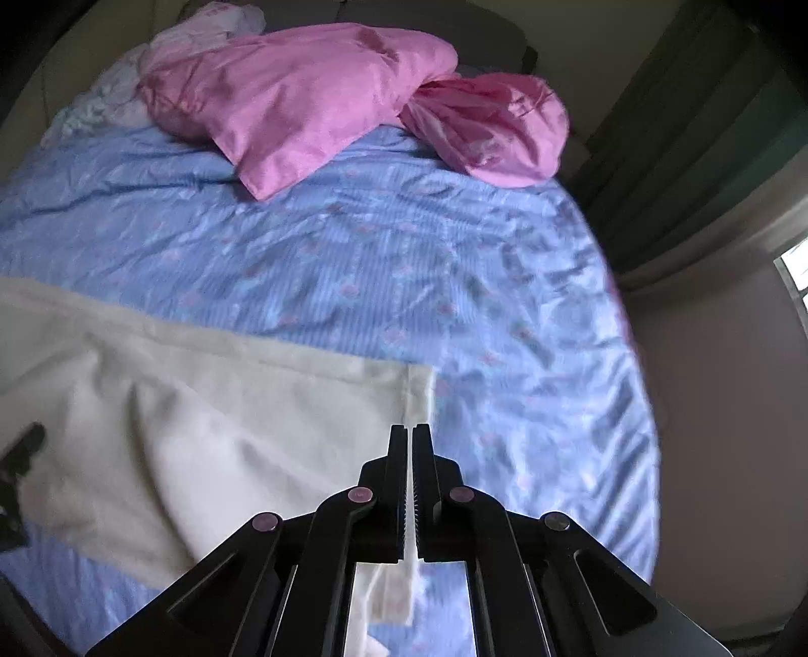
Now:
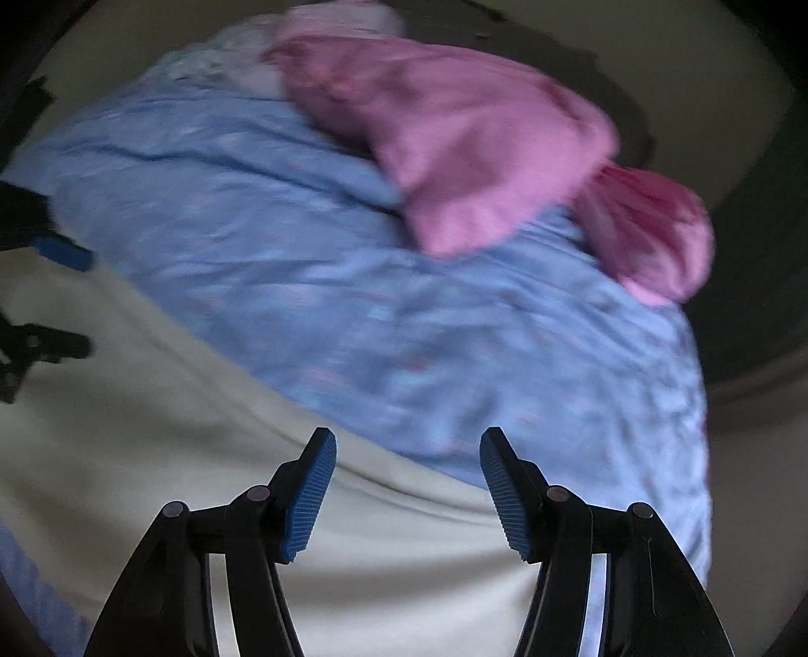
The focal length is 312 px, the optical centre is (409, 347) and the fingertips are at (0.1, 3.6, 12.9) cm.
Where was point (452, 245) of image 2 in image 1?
[270, 187]
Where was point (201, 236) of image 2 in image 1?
[109, 243]
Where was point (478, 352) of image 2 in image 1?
[298, 252]
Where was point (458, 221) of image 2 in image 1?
[271, 168]
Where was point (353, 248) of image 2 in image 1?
[206, 214]
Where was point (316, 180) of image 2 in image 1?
[178, 178]
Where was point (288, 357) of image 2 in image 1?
[169, 294]
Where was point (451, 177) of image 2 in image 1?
[264, 139]
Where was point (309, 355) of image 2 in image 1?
[181, 288]
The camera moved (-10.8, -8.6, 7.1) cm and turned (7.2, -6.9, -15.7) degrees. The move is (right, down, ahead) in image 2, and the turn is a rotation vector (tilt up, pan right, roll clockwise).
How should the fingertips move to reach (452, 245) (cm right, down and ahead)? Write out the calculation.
Match in image 1: (270, 187)
Lens distortion: too large to triangulate
Depth by eye ≈ 27.8 cm
Right of the camera ≈ 4.1 cm
Down from the camera ≈ -9.5 cm
Offset = (right, down, depth) − fingertips = (4.1, -9.5, 27.8) − (0.1, 3.6, 12.9) = (4.0, -13.1, 14.9) cm
Between the fingers? no
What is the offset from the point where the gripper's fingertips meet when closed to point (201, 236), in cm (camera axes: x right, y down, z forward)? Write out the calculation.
Match in image 1: (109, 243)
Lens distortion: too large to triangulate
Depth by eye ≈ 21.1 cm
Right of the camera ≈ -17.8 cm
Down from the camera ≈ -9.5 cm
Offset = (right, down, depth) − fingertips = (-17.8, -9.5, 21.1) − (0.1, 3.6, 12.9) = (-17.9, -13.1, 8.2) cm
Between the fingers? no
